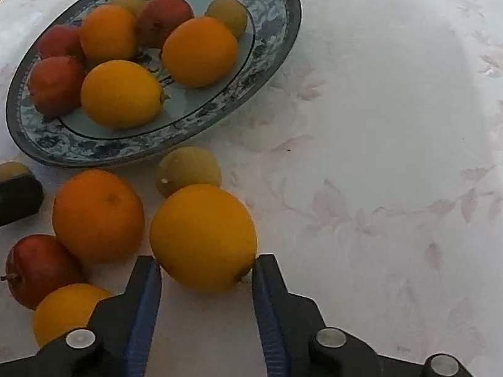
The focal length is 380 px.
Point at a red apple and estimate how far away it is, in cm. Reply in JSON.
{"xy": [43, 268], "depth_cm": 12.7}
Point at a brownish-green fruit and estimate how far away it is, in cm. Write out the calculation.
Pixel: (187, 171)
Edges: (156, 176), (217, 163)
Size in pixels = √((217 - 156)² + (176 - 163)²) = 62 px
Physical size ≈ 2.3 cm
Distance from the camera = focal length · physical size / size in pixels = 380 · 2.3 / 62 = 14.1 cm
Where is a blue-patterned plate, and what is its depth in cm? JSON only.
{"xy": [270, 49], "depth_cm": 17.4}
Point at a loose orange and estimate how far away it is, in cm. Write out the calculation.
Pixel: (203, 237)
Edges: (164, 201), (245, 275)
Size in pixels = √((245 - 164)² + (275 - 201)²) = 110 px
Physical size ≈ 3.5 cm
Distance from the camera = focal length · physical size / size in pixels = 380 · 3.5 / 110 = 12.1 cm
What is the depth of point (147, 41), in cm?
19.2
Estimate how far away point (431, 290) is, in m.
0.108
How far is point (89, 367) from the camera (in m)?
0.071
